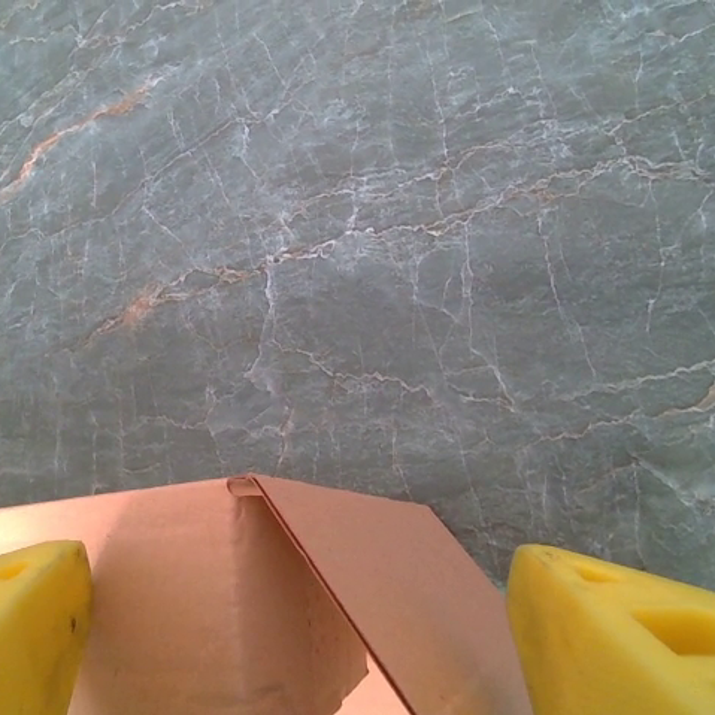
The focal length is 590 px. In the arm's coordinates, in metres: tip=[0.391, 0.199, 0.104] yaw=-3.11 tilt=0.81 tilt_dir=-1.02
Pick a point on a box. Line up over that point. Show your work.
Box: pixel (264, 597)
Spot straight below the gripper: (302, 572)
Error right in the picture ≈ -0.003 m
Error up in the picture ≈ -0.003 m
Picture right, in the arm's axes = (cos(yaw), sin(yaw)) = (cos(-3.11), sin(-3.11)) = (-1.000, -0.032)
Picture up, in the arm's axes = (-sin(yaw), cos(yaw)) = (0.032, -1.000)
Move = error right × picture right + error up × picture up = -0.003 × (-1.000, -0.032) + (-0.003) × (0.032, -1.000) = (0.003, 0.003) m
Goal = tip + move = (0.391, 0.199) + (0.003, 0.003) = (0.394, 0.202) m
Distance to move = √(0.003² + 0.003²) = 0.004 m
Already lined up (within 0.02 m)? 0.004 < 0.02, so yes
